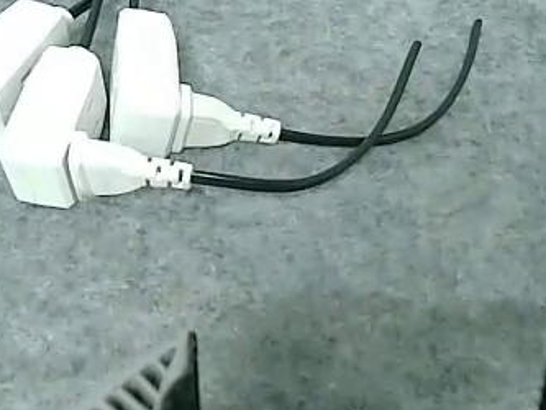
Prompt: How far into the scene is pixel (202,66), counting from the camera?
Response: 22.9 cm

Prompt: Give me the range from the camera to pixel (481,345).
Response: 21.1 cm

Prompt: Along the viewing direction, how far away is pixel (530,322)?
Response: 21.5 cm

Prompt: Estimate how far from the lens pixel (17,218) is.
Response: 20.5 cm

